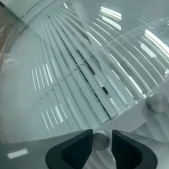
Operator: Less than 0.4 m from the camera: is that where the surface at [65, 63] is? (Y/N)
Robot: Y
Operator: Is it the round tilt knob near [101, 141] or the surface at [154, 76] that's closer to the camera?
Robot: The round tilt knob near [101, 141]
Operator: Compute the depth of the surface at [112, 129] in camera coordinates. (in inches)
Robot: 4.1 in
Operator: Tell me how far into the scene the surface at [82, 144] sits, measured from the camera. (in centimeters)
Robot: 8.1 cm
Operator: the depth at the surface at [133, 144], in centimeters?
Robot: 4.9 cm
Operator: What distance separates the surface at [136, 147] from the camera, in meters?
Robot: 0.045 m
